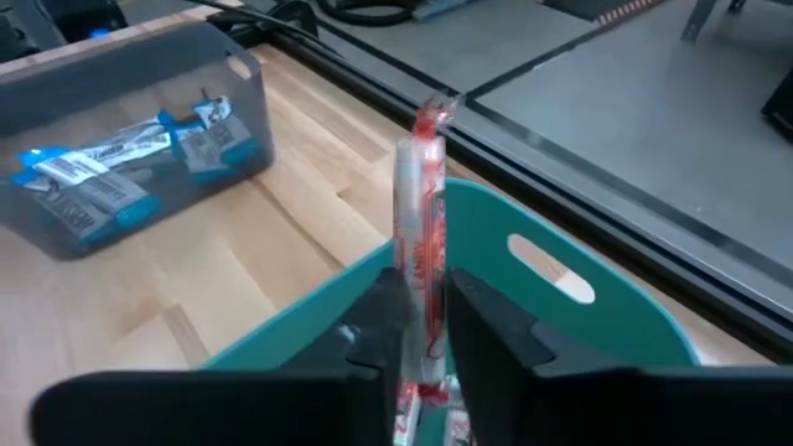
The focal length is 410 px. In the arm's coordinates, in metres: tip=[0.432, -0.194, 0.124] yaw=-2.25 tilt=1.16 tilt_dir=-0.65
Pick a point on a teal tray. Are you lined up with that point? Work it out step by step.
Teal tray: at (621, 323)
Where the gripper would land if lowered straight down: (434, 288)
Gap right in the picture ~ 0.079 m
Gap up in the picture ~ 0.024 m (measured in the arm's xy plane; from this camera angle, the point appears below the landing spot)
Picture right, in the arm's axes = (cos(yaw), sin(yaw)) = (cos(-2.25), sin(-2.25)) = (-0.628, -0.778)
Picture up, in the arm's axes = (-sin(yaw), cos(yaw)) = (0.778, -0.628)
Move = gap right * picture right + gap up * picture up = 0.079 * (-0.628, -0.778) + 0.024 * (0.778, -0.628) = (-0.031, -0.077) m
Target = tip + move = (0.432, -0.194) + (-0.031, -0.077) = (0.401, -0.271) m
Distance to move = sqrt((-0.031)**2 + (-0.077)**2) = 0.083 m
Lined up (within 0.02 m)? 0.083 >= 0.02, so no
